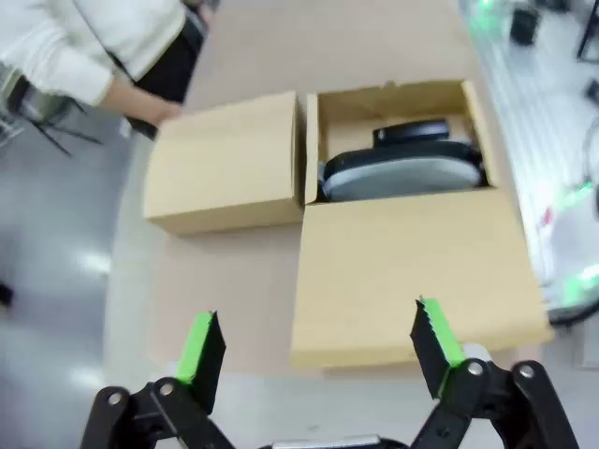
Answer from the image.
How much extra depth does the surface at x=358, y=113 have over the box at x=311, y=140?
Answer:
7.7 cm
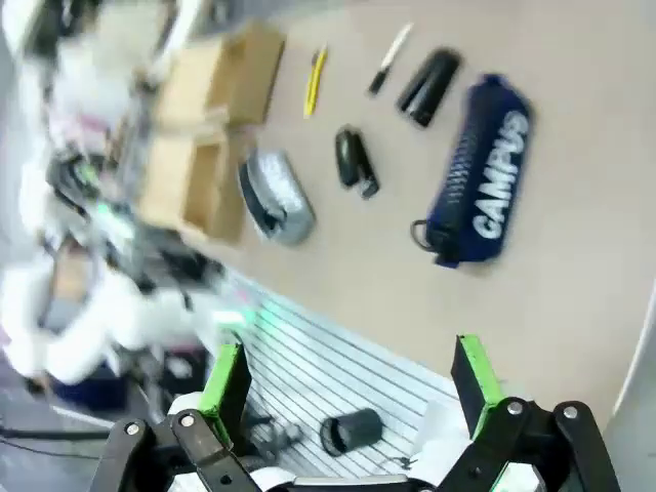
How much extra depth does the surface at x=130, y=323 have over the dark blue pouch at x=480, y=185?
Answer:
45.9 cm
